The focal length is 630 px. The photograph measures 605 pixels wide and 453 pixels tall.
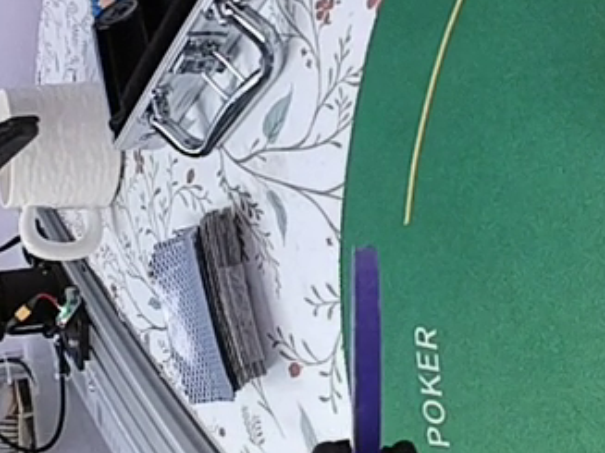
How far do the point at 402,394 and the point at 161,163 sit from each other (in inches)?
9.09

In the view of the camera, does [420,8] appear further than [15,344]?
No

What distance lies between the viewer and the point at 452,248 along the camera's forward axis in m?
0.21

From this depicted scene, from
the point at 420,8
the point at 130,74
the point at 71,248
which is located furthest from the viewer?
the point at 71,248

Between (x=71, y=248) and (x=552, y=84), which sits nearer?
(x=552, y=84)

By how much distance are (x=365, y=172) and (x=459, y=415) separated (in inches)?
3.82

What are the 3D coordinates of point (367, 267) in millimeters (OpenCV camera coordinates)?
(10, 6, 96)

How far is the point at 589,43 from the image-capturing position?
0.515 ft

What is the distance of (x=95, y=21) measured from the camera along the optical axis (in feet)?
1.22

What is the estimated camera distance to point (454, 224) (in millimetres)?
206

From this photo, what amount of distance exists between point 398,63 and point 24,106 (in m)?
0.30

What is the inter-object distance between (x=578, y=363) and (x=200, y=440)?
0.30m

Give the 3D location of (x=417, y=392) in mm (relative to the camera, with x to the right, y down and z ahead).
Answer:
(42, 63, 230)

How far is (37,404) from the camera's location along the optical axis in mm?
880

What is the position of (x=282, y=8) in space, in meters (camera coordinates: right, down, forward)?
(-0.010, -0.099, 0.275)

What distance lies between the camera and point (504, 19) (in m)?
0.18

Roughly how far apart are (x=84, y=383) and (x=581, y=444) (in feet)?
1.80

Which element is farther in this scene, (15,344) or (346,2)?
(15,344)

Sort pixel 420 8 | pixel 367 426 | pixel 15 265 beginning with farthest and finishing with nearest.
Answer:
pixel 15 265
pixel 420 8
pixel 367 426

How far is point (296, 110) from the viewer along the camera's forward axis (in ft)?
0.90

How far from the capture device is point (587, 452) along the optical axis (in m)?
0.17

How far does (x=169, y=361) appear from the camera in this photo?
1.395 feet

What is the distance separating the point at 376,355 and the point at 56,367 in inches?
28.05
